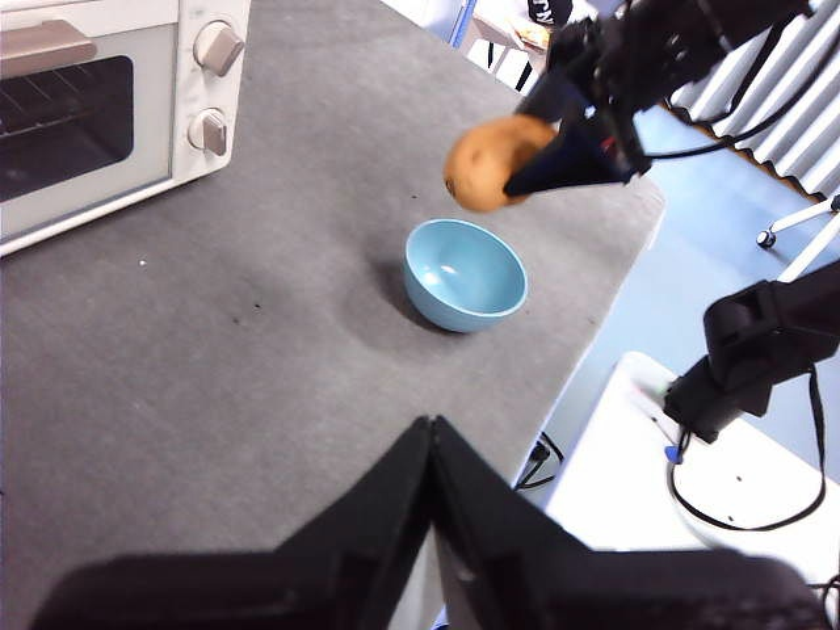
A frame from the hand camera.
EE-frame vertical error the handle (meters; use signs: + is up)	0.096
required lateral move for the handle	left
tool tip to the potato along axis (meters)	0.299
